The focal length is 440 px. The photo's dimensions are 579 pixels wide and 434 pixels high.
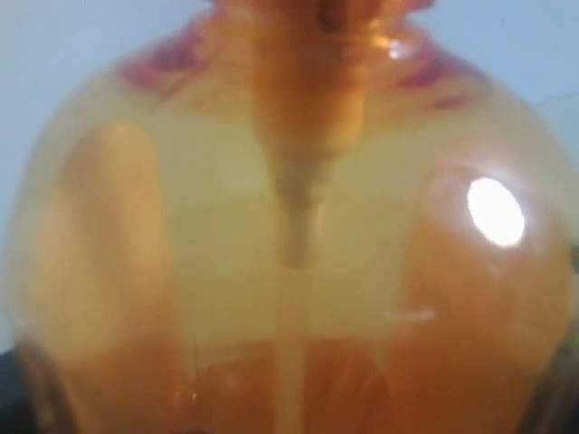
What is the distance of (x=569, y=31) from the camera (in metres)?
0.418

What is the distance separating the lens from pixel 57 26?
0.363 m

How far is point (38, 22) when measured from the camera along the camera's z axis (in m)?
0.359

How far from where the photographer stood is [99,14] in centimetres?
36.2

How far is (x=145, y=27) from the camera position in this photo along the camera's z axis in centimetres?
37.1

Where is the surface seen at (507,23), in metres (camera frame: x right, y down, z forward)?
(0.200, -0.157, 0.408)

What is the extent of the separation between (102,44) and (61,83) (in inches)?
2.00

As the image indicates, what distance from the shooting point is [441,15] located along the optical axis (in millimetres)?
399

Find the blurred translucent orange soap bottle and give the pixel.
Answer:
(289, 235)

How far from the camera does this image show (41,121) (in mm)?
401

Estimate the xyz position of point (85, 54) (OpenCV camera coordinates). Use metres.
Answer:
(-0.169, -0.119, 0.376)

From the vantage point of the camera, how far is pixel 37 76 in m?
0.381
